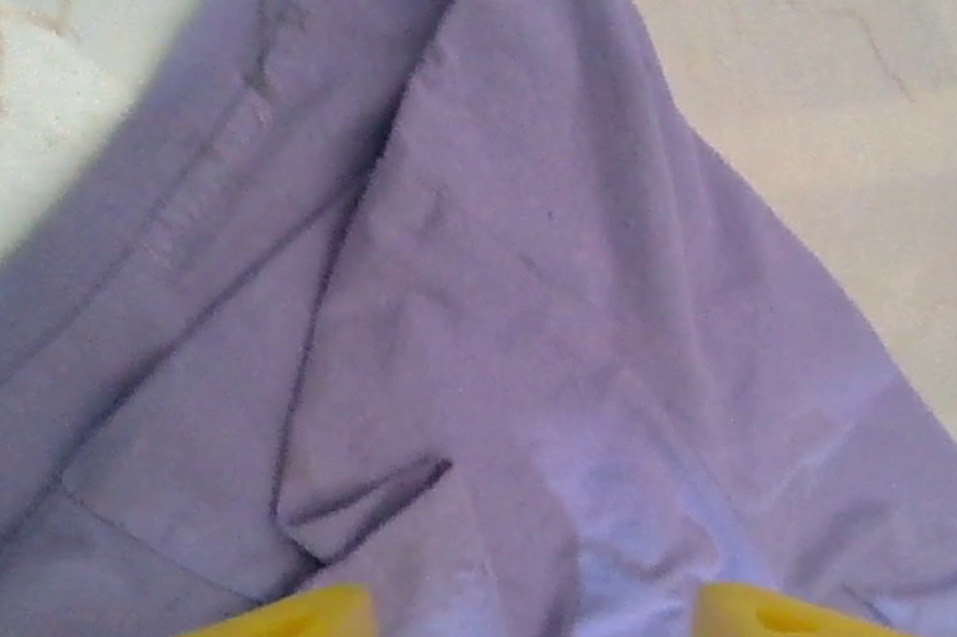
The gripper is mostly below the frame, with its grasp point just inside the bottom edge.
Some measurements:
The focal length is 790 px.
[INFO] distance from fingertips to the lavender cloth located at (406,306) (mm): 112
